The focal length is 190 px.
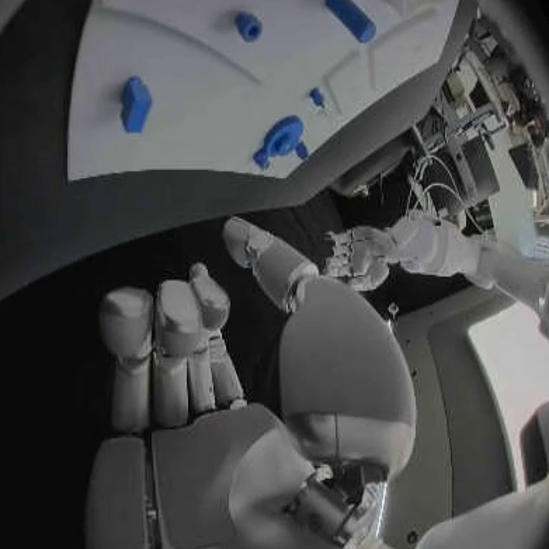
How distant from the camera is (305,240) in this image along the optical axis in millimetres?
1697

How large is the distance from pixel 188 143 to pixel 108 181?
8.6 cm

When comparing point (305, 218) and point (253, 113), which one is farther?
point (305, 218)

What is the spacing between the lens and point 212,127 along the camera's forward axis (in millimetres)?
166

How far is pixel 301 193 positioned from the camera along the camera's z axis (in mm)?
674

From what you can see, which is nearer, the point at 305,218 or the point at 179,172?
the point at 179,172

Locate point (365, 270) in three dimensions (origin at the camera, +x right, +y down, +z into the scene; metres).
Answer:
(0.194, -0.010, 0.383)

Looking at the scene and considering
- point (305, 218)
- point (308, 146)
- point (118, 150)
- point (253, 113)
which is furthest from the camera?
point (305, 218)

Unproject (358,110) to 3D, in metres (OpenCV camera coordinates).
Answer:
(0.158, -0.238, 0.286)

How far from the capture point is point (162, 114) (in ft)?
0.380

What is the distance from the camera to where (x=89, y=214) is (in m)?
0.137

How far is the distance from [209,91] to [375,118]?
16.29 inches

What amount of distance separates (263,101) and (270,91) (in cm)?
1.2

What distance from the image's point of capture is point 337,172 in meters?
0.690

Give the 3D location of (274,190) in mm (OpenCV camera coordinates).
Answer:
(3, -178, 487)

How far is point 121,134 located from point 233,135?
0.407ft

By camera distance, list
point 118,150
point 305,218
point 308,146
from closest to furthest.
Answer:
point 118,150 < point 308,146 < point 305,218

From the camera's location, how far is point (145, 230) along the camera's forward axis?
25.3 cm

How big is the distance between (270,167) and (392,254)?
0.278 m

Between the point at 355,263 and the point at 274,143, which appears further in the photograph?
the point at 355,263

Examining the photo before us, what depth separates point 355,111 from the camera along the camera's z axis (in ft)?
0.942

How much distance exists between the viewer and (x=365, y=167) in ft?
4.459

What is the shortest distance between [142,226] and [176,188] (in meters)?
0.076
